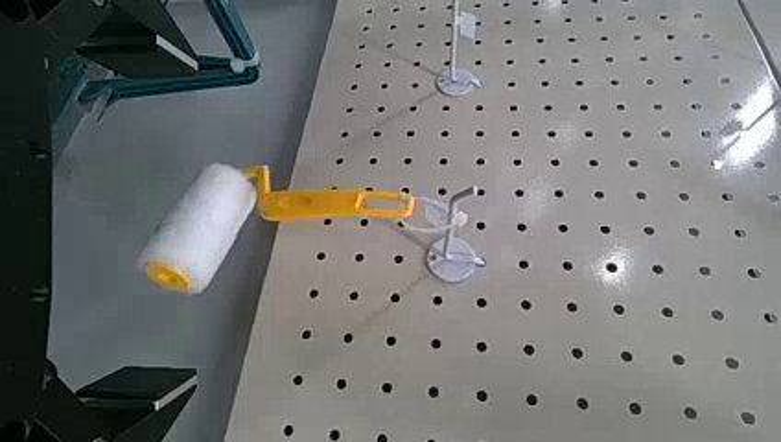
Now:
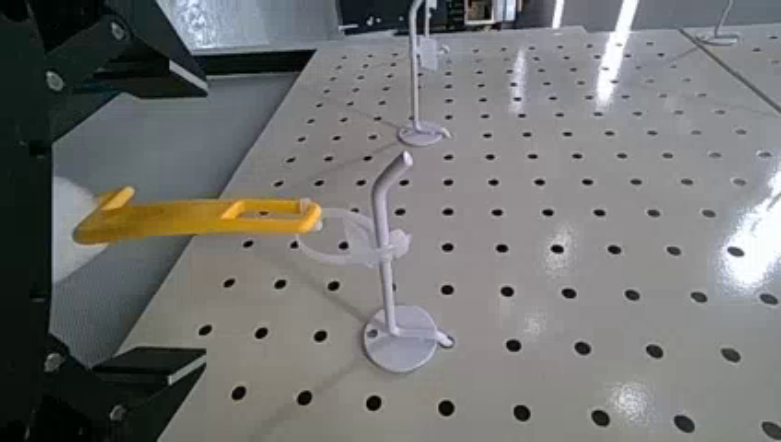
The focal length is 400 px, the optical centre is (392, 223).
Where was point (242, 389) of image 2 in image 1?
[355, 293]
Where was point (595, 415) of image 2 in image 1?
[569, 305]
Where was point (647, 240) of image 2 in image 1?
[624, 188]
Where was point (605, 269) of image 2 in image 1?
[590, 211]
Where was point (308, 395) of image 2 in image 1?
[397, 296]
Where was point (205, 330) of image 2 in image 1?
[321, 256]
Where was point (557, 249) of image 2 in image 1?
[558, 194]
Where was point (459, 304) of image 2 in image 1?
[489, 237]
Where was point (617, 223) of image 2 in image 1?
[606, 173]
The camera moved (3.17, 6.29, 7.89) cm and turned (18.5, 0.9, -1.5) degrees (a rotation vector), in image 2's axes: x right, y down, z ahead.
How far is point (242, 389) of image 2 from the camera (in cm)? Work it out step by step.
In image 1: (355, 293)
Lens distortion: small
Corrected for the turn = (355, 293) rotated by (-18.5, -0.9, 1.5) degrees = (340, 438)
Disparity in x = 340 - 242 = 98 px
Pixels from centre = 340 - 392 = -52 px
Depth = (focal length * move right - pixels from centre * move ahead) / disparity = (400 * 3.17 - (-52) * 7.89) / 98 = (1268 - (-410.28)) / 98 = 1678.28 / 98 = 17.1 cm
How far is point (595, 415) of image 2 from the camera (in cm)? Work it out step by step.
In image 1: (569, 305)
Lens distortion: small
Corrected for the turn = (569, 305) rotated by (-18.5, -0.9, 1.5) degrees = (580, 459)
Disparity in y = 459 - 415 = 44 px
Pixels from centre = 459 - 223 = 236 px
Depth = (focal length * move down - pixels from centre * move ahead) / disparity = (400 * 6.29 - 236 * 7.89) / 44 = (2516 - 1862.04) / 44 = 653.96 / 44 = 14.9 cm
